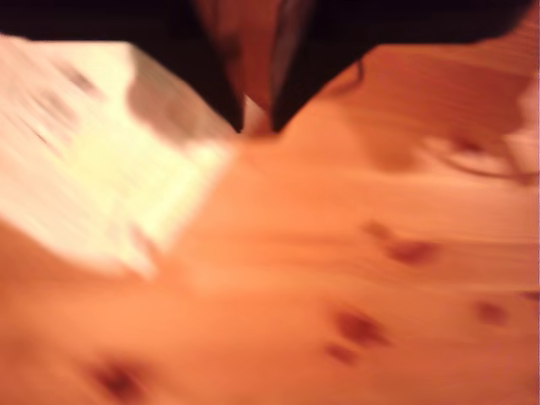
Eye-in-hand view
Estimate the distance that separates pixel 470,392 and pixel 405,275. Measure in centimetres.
15.4
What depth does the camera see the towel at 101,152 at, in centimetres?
24.9
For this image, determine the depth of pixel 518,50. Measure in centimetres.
30.6
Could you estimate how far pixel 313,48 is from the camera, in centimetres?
8.0
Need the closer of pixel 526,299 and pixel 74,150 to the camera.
pixel 74,150
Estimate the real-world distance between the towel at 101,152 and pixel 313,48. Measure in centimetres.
20.5
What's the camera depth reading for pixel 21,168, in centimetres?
23.9
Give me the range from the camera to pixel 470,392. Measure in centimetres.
37.5
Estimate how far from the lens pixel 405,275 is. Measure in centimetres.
32.9
